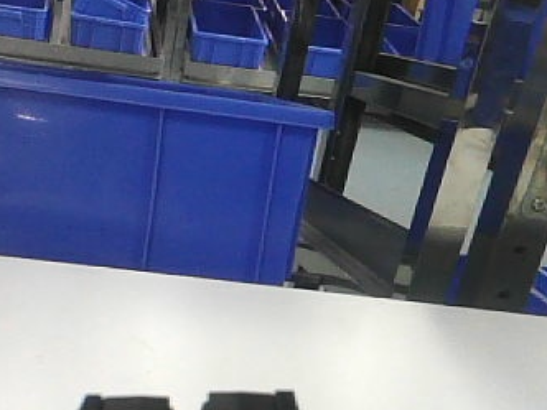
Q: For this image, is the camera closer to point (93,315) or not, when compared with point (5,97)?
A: Yes.
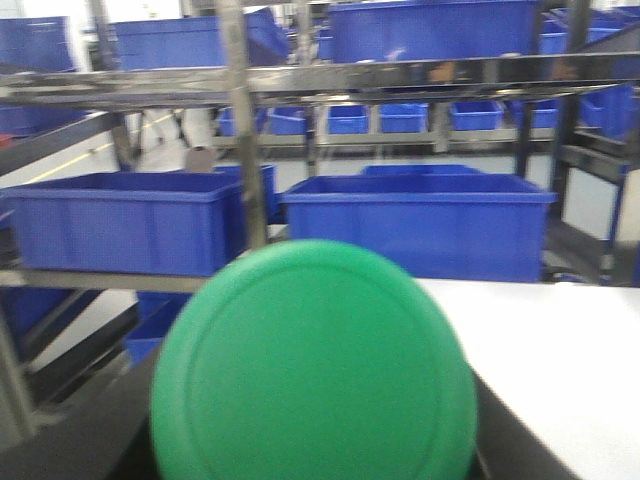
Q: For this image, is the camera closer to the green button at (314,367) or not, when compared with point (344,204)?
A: Yes.
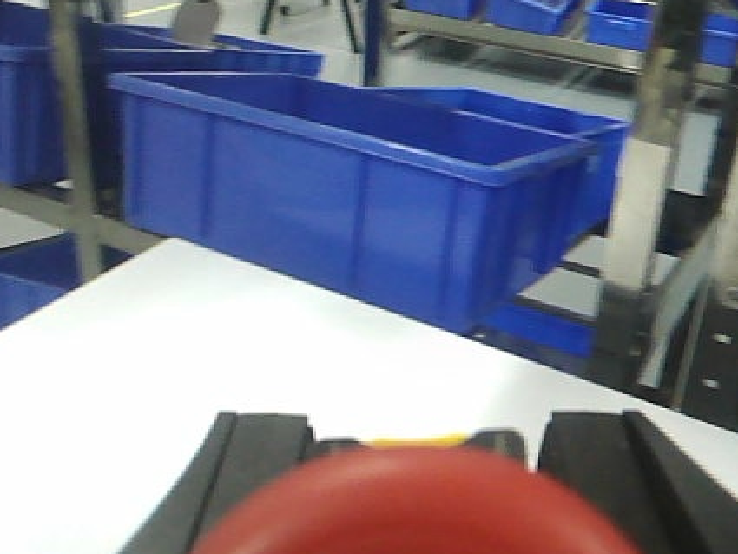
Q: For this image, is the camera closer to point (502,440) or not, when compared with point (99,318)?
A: Yes.
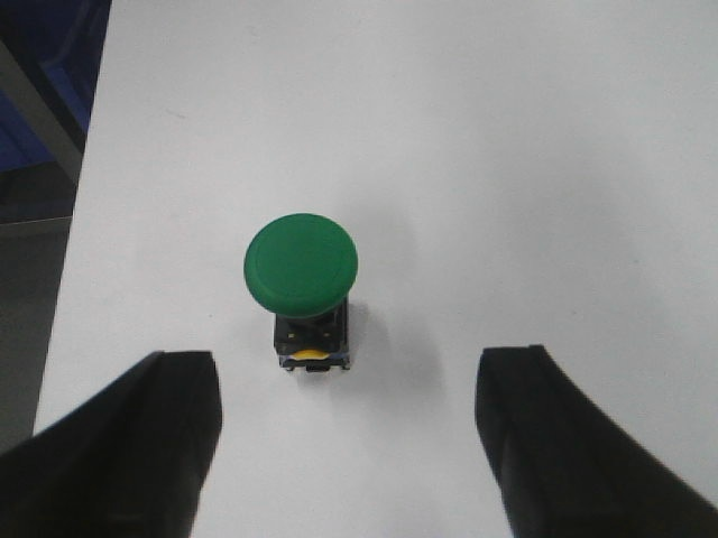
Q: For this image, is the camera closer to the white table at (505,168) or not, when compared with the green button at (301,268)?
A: No.
